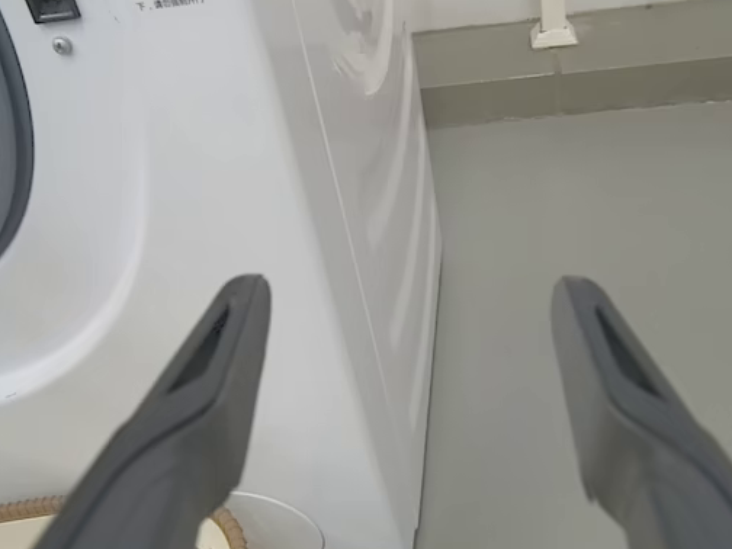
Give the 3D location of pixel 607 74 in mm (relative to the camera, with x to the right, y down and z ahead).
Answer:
(377, -311, 1091)

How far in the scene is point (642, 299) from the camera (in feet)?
2.51

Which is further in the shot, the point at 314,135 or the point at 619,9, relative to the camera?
the point at 619,9

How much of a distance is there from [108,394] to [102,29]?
0.750 ft

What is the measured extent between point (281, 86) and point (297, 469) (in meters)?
0.26

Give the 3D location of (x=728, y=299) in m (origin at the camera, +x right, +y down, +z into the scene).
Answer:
(0.380, 0.027, 0.739)

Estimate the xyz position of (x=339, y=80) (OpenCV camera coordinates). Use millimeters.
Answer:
(-16, -113, 412)

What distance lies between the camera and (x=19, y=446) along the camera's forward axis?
1.624ft

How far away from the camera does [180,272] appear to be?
0.38 m

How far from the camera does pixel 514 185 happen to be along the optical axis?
3.258 feet

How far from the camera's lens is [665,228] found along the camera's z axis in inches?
33.57

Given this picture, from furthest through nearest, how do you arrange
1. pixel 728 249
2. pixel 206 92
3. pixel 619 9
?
pixel 619 9
pixel 728 249
pixel 206 92

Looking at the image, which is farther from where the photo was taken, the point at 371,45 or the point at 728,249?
the point at 728,249

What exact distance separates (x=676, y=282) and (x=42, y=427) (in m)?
0.64

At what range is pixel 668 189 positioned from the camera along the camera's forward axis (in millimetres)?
917

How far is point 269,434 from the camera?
17.85 inches

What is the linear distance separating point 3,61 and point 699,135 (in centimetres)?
94.1

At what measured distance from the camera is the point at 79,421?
468mm

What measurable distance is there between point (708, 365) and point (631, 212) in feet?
0.89

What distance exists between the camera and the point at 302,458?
1.519ft

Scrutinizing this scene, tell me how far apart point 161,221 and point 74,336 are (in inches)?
5.06

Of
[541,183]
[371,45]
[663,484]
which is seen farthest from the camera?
[541,183]

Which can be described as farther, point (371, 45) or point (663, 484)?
point (371, 45)
